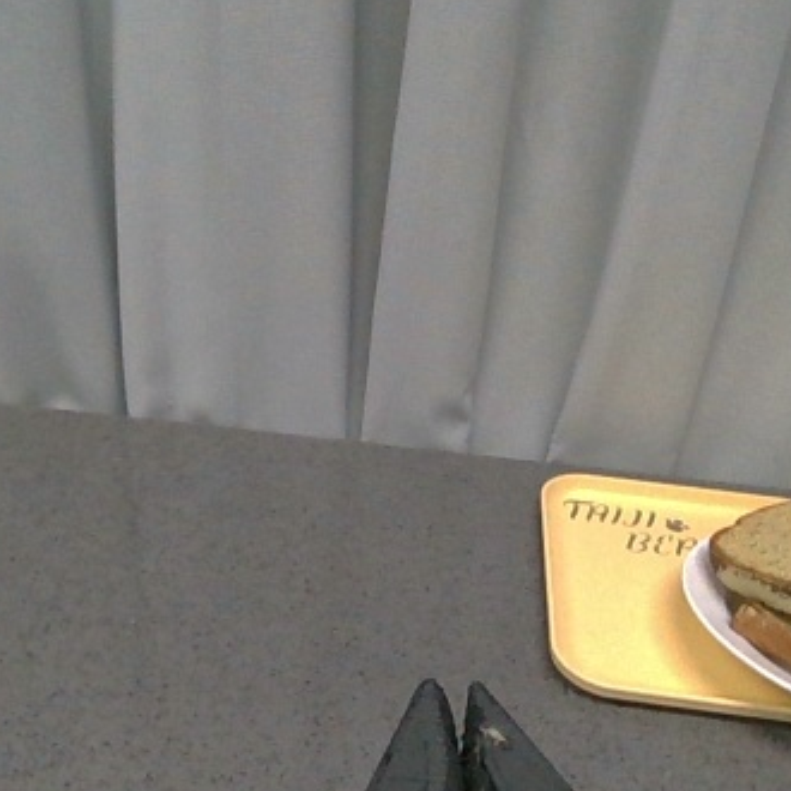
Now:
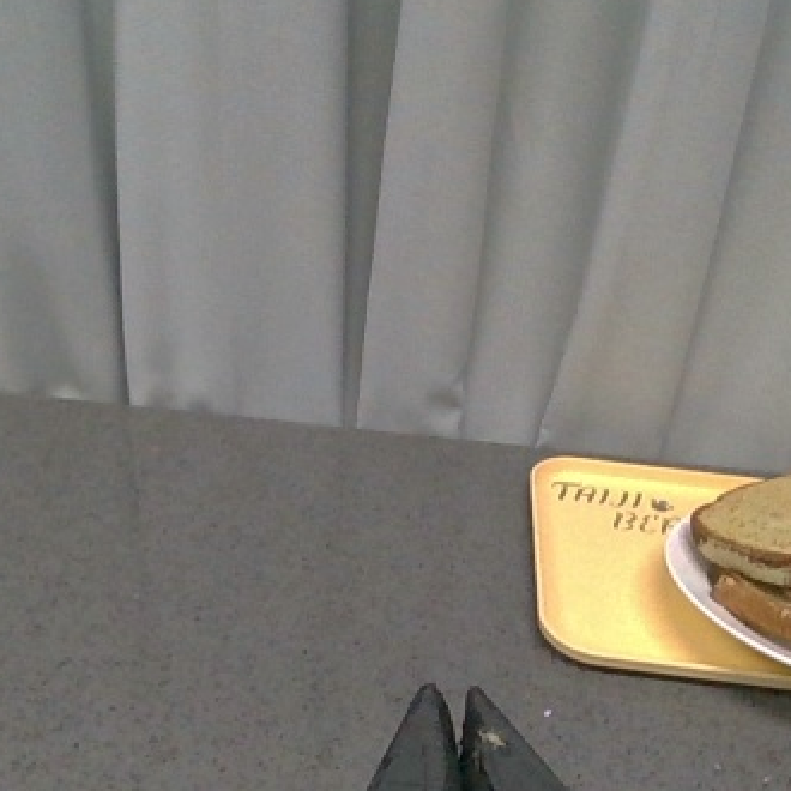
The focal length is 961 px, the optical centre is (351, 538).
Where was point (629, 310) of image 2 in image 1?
[644, 323]
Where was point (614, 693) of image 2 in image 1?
[630, 728]
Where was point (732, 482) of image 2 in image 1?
[751, 503]
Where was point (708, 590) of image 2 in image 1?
[727, 620]
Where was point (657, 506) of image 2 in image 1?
[672, 526]
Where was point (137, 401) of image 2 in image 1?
[136, 413]
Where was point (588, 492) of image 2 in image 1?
[601, 511]
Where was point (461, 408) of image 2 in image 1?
[469, 422]
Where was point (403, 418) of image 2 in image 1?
[410, 432]
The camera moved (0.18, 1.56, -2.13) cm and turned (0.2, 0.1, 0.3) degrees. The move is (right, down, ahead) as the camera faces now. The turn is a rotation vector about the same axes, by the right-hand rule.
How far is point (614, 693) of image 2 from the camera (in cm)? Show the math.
Match in image 1: (630, 728)
Lens distortion: small
With the camera's turn undone = (630, 728) rotated by (-0.2, -0.1, -0.3) degrees = (629, 730)
Shift in y = 730 - 693 = 37 px
Pixels from centre = 730 - 538 = 192 px
Depth = (focal length · move down - pixels from centre · move ahead) / shift = (961 · 1.56 - 192 · (-2.13)) / 37 = (1499.16 - (-408.96)) / 37 = 1908.12 / 37 = 51.6 cm
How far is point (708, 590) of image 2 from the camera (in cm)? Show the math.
Match in image 1: (727, 620)
Lens distortion: small
With the camera's turn undone = (727, 620) rotated by (-0.2, -0.1, -0.3) degrees = (726, 621)
Shift in y = 621 - 590 = 31 px
Pixels from centre = 621 - 538 = 83 px
Depth = (focal length · move down - pixels from centre · move ahead) / shift = (961 · 1.56 - 83 · (-2.13)) / 31 = (1499.16 - (-176.79)) / 31 = 1675.95 / 31 = 54.1 cm
